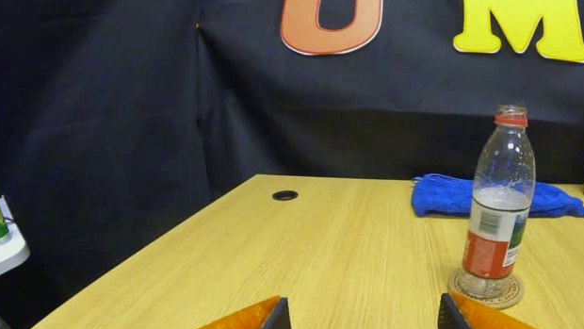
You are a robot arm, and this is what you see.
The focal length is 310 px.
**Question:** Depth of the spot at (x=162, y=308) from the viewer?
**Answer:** 27.0cm

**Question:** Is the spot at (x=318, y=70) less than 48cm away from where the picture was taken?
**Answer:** no

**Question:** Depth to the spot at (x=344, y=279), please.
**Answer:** 31.2cm

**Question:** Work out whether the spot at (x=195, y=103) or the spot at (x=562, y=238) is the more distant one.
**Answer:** the spot at (x=195, y=103)

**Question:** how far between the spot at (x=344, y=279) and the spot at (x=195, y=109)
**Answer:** 62.8cm

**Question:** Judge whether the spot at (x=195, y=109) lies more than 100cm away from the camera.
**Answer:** no

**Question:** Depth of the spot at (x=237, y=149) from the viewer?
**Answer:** 80.3cm

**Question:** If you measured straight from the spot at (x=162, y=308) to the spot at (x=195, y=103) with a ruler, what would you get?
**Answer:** 60.9cm

